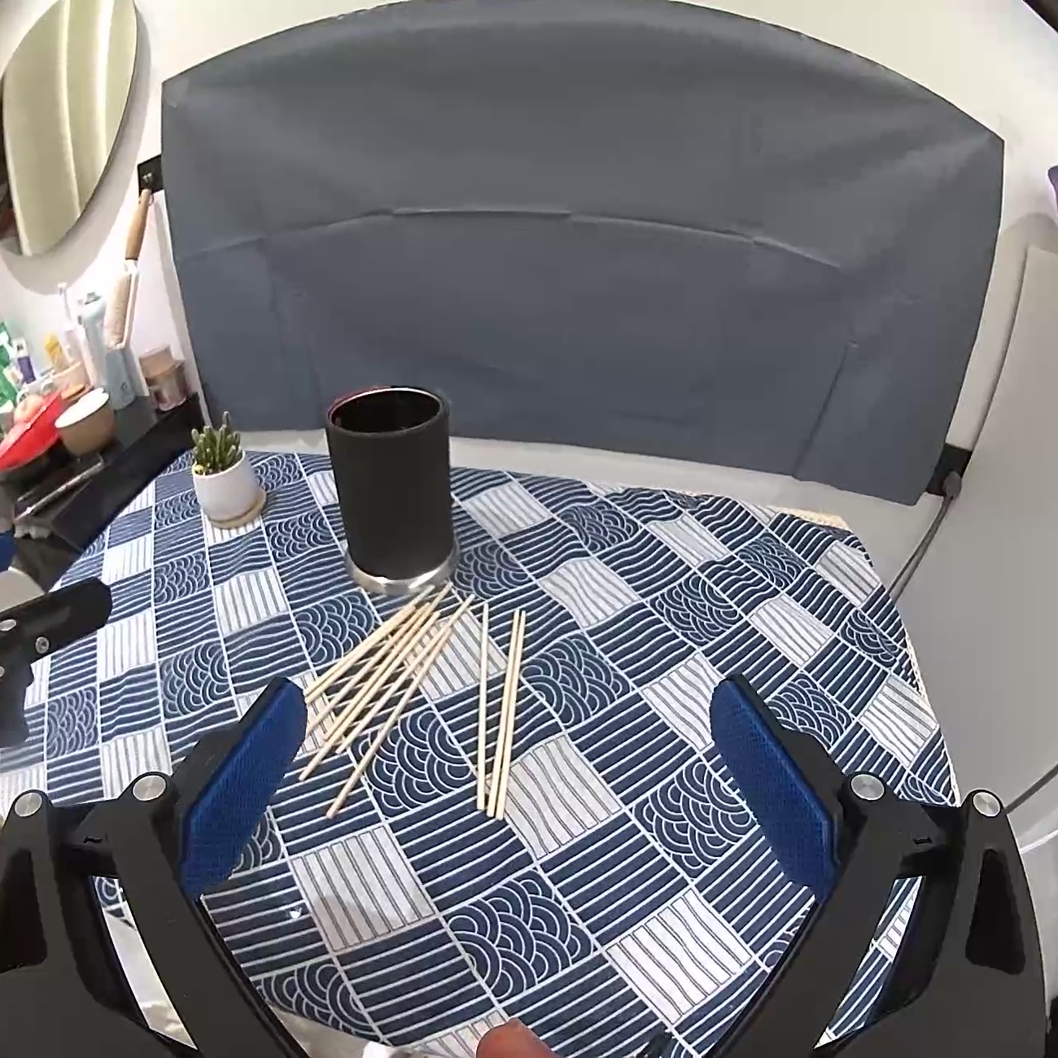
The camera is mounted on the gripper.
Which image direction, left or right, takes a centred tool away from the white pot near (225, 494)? right
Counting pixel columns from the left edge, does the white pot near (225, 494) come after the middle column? no
